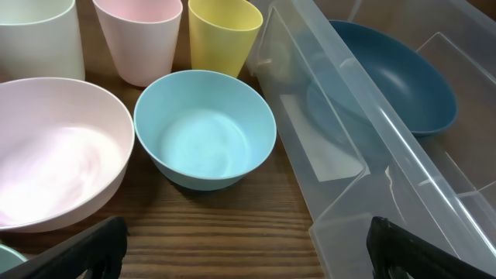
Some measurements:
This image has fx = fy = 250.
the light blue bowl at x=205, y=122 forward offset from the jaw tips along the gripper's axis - 18 cm
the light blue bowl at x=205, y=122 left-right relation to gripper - Left
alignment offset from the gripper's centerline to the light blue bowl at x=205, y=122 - Left by 4 cm / down by 3 cm
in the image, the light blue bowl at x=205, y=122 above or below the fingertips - Above
